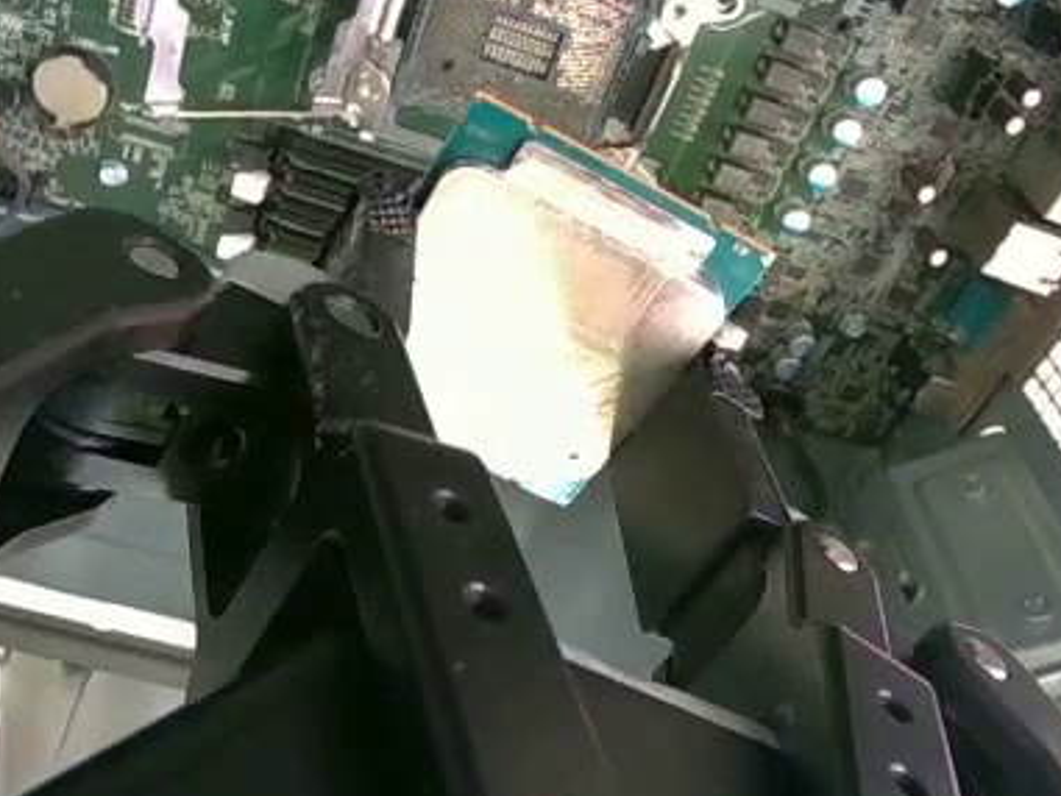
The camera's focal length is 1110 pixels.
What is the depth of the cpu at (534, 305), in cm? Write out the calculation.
Actual size ≈ 4.0 cm
Edge pixels: (417, 238), (667, 383)
Size in the image = sqrt((667 - 417)^2 + (383 - 238)^2) = 289 px
Depth = focal length * actual size / size in the image = 1110 * 4.0 / 289 = 15.4 cm
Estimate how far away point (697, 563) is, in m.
0.129
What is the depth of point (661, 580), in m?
0.135
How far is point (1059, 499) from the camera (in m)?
0.285
